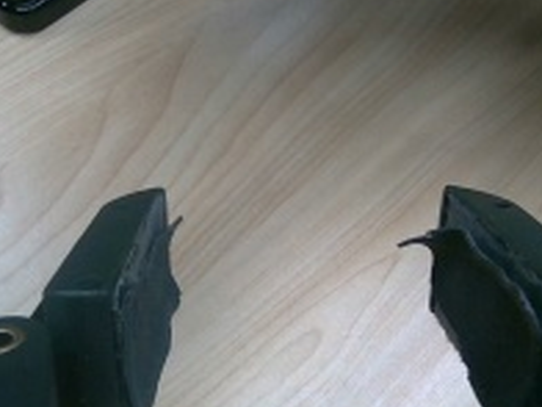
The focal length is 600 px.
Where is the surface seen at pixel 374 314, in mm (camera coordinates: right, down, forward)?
(42, 45, 244)

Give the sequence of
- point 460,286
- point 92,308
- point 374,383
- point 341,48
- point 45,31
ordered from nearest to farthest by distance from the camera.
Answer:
1. point 92,308
2. point 460,286
3. point 374,383
4. point 45,31
5. point 341,48

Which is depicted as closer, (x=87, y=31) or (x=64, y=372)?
(x=64, y=372)

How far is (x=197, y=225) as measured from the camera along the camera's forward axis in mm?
241

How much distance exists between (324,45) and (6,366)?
24.3 cm

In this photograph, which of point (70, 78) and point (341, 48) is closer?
point (70, 78)

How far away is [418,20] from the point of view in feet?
0.99

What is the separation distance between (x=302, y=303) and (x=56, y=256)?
97 mm

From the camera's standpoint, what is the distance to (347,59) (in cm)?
28.5

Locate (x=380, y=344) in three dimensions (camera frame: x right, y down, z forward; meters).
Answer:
(0.044, 0.057, 0.240)

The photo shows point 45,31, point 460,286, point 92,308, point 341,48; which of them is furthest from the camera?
point 341,48

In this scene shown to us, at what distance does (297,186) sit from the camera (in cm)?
25.7

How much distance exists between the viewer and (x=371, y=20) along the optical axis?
0.30 m

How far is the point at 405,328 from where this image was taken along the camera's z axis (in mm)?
244

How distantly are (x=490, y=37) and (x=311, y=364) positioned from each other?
19.0 cm

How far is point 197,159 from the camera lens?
0.25 metres

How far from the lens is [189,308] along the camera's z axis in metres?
0.23

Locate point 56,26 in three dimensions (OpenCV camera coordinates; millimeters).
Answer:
(-92, -76, 259)

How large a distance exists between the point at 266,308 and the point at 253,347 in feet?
0.05

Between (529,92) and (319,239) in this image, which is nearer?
(319,239)

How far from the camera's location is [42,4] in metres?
0.25

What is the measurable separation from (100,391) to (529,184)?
0.25 m

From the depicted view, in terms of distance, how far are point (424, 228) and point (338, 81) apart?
7.8cm
